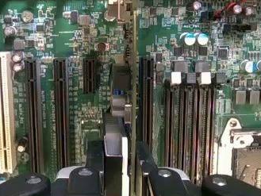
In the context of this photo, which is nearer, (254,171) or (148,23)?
(148,23)

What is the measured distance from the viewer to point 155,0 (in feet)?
0.72

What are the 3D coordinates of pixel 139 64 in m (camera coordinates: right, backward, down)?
(0.006, -0.225, -0.024)

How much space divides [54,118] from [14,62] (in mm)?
50

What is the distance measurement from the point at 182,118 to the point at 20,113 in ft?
0.39

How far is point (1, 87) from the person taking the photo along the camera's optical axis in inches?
8.12

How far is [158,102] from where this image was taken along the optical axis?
0.777 ft

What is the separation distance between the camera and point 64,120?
0.738 feet

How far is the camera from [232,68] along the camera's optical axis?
239 millimetres

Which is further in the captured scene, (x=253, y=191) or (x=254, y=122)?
(x=254, y=122)

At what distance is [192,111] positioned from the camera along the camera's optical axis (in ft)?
0.78

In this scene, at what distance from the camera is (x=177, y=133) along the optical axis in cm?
24.3

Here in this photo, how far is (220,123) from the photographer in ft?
0.81

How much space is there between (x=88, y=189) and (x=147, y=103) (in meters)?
0.14

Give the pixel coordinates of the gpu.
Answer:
(120, 110)

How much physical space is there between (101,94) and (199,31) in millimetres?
85

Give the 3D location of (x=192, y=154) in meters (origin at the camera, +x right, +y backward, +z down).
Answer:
(0.046, -0.247, 0.042)
